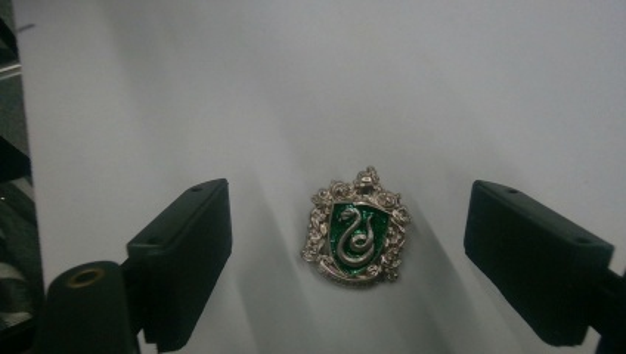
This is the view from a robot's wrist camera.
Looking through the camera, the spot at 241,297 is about 11.0 cm away.
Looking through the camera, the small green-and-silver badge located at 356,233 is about 10.6 cm away.
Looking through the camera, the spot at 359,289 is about 11.0 cm away.
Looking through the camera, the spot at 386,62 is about 14.6 cm away.
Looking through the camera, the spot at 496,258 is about 8.0 cm away.
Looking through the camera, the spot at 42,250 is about 11.7 cm away.
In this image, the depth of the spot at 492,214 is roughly 8.0 cm.
